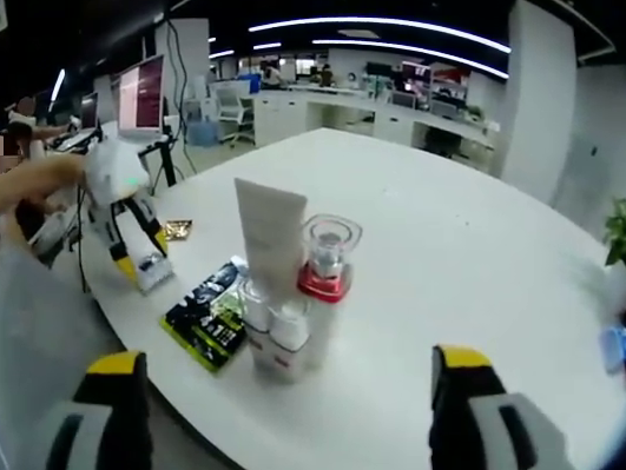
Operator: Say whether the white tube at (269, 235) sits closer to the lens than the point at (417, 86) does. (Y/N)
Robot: Y
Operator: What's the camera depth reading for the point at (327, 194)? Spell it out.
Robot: fifty-seven centimetres
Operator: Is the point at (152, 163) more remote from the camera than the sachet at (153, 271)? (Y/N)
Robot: Y
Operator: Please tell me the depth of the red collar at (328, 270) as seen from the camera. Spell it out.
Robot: seventeen centimetres
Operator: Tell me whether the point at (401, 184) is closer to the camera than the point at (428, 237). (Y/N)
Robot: N
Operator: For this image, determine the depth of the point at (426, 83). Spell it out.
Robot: three hundred fifty centimetres
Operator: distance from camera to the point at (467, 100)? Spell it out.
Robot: three hundred sixty-four centimetres
